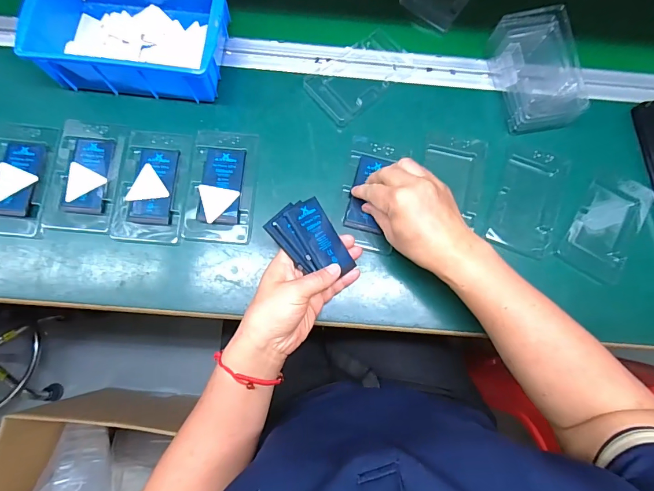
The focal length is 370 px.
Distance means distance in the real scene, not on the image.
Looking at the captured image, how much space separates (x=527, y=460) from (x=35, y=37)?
0.58 meters

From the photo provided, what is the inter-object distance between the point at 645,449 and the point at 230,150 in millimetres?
447

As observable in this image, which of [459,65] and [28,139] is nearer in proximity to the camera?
[28,139]

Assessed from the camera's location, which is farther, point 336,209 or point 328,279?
point 336,209

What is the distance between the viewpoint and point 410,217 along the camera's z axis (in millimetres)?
337

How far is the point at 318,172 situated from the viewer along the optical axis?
0.43 metres

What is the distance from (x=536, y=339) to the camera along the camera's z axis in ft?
1.08

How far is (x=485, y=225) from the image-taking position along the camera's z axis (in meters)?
0.42

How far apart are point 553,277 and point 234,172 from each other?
381 mm

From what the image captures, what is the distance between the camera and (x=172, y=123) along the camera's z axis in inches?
16.92

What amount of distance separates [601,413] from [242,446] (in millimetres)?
313

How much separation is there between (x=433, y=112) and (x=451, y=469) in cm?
37.5

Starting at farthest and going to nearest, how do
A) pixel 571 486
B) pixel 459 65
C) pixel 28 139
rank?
pixel 459 65 → pixel 28 139 → pixel 571 486

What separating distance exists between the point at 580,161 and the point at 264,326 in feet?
1.33

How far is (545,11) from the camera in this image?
0.44 metres

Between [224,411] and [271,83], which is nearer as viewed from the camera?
[224,411]

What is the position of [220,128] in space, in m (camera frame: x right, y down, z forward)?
(-0.124, -0.137, 0.432)

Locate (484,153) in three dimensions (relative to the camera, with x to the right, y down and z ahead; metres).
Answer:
(0.185, -0.108, 0.435)

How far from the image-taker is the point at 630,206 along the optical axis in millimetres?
430

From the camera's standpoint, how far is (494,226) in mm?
423

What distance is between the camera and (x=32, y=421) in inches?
28.14

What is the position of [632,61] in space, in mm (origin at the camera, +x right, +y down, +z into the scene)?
(581, -351, 706)

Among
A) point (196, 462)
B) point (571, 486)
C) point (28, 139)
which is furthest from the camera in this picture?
point (28, 139)
